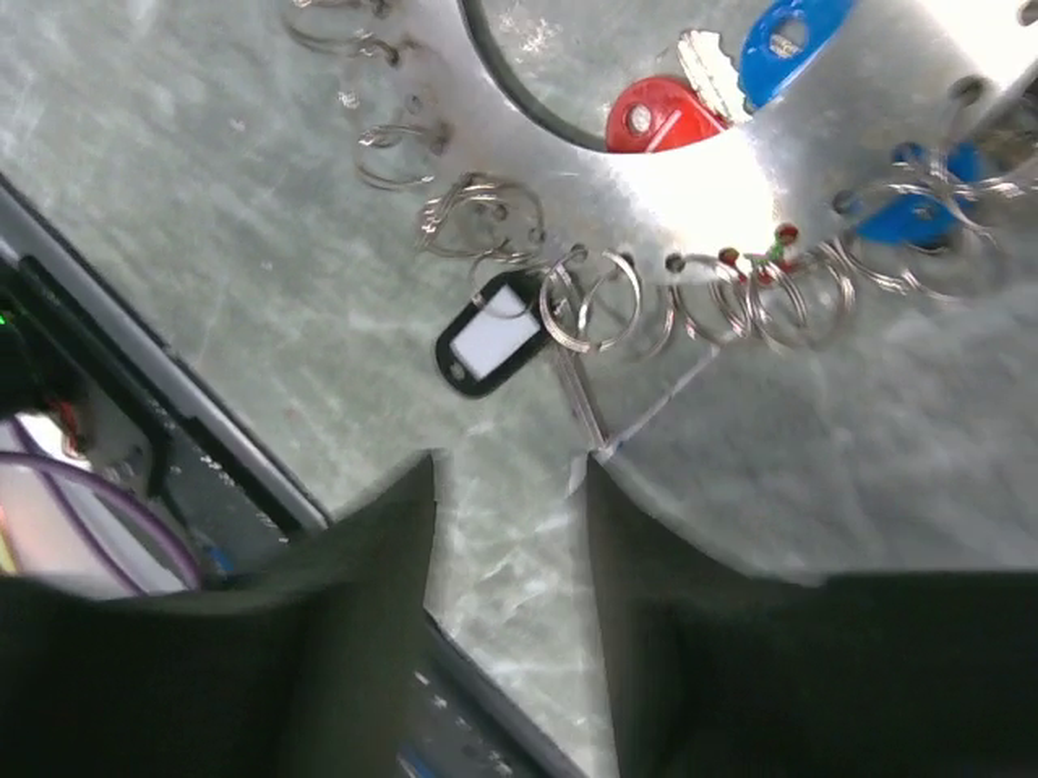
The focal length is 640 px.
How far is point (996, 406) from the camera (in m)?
0.121
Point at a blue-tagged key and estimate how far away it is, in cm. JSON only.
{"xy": [790, 36], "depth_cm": 11.3}
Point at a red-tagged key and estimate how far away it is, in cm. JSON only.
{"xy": [657, 117], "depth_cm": 13.0}
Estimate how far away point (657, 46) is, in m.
0.125
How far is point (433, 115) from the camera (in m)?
0.157
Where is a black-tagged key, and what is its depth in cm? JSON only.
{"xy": [487, 344], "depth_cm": 17.9}
